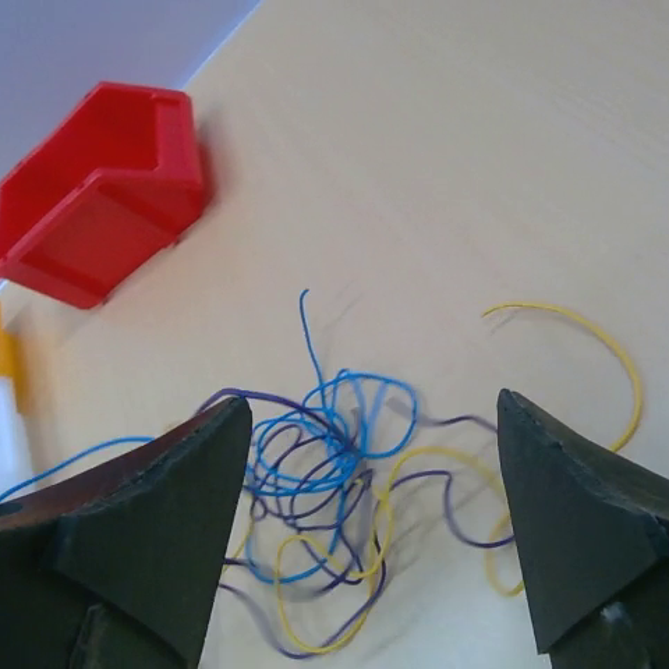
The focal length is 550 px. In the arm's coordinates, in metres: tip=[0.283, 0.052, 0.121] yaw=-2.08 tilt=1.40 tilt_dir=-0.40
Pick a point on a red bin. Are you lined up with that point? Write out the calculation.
Red bin: pixel (112, 188)
Going straight down, the gripper lands at: (515, 482)
Error right in the image ~ -0.233 m
Error up in the image ~ 0.219 m
Image right, in the arm's axes = (cos(yaw), sin(yaw)) = (cos(-2.08), sin(-2.08)) = (-0.487, -0.873)
Image up, in the arm's axes = (-sin(yaw), cos(yaw)) = (0.873, -0.487)
Move = error right * image right + error up * image up = -0.233 * (-0.487, -0.873) + 0.219 * (0.873, -0.487) = (0.305, 0.097) m
New position = tip + move = (0.283, 0.052) + (0.305, 0.097) = (0.588, 0.149) m
Distance to move = sqrt(0.305**2 + 0.097**2) = 0.320 m
Lined up (within 0.02 m)? 0.320 >= 0.02, so no
